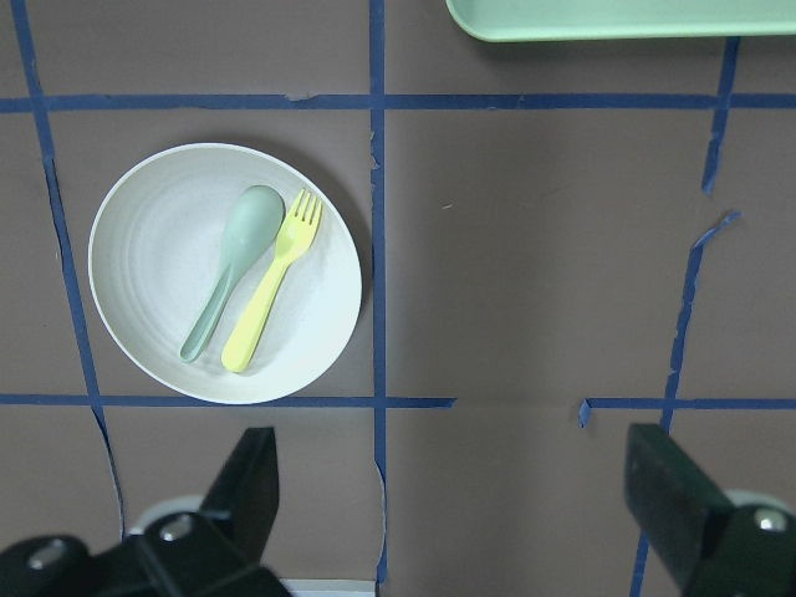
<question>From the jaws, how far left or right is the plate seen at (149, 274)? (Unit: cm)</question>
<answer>The off-center distance of the plate seen at (149, 274) from the gripper centerline is 21.4 cm left.</answer>
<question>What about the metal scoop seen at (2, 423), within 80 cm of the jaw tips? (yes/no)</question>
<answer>I don't see a metal scoop.</answer>
